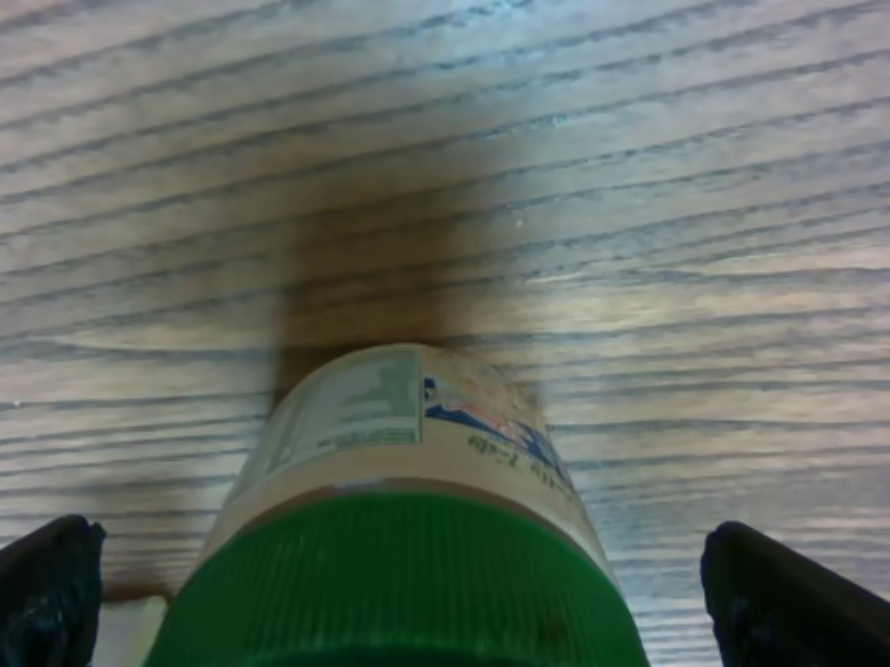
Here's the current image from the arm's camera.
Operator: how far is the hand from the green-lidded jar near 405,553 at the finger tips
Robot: Something like 35 millimetres.
